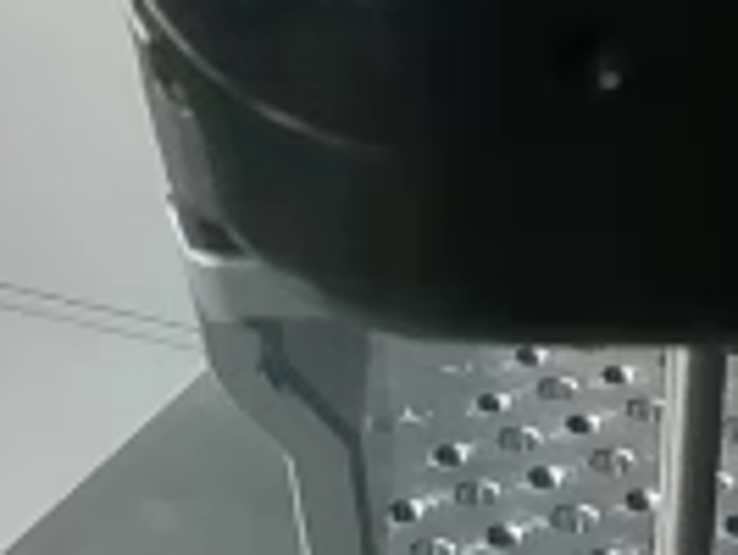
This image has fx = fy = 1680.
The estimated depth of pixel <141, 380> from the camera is 160.6 cm.
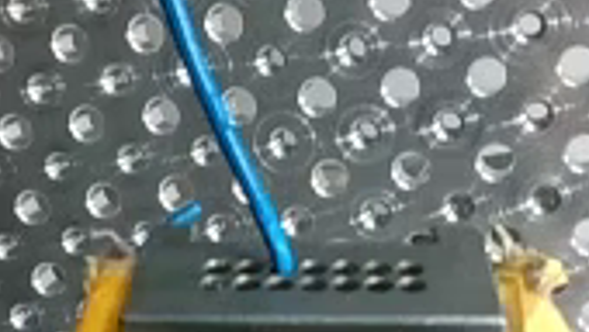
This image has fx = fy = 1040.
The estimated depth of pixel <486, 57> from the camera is 25.2 cm.
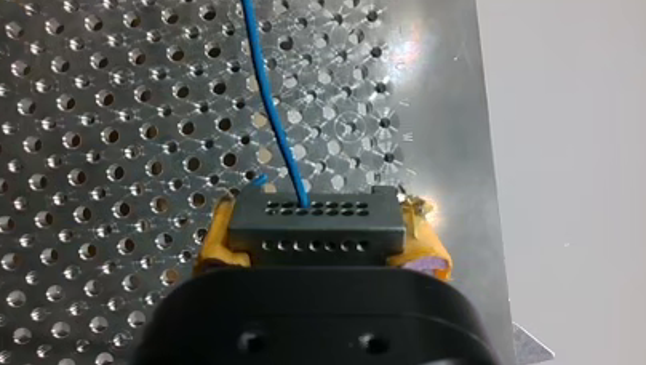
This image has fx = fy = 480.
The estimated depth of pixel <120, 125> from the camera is 26.1 cm.
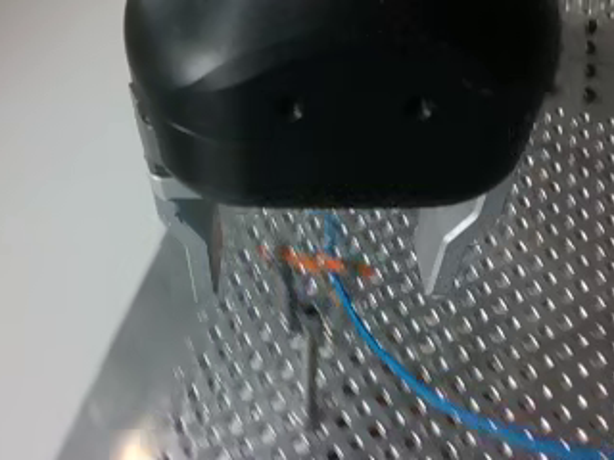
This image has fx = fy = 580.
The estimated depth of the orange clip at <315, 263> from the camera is 40.2 cm.
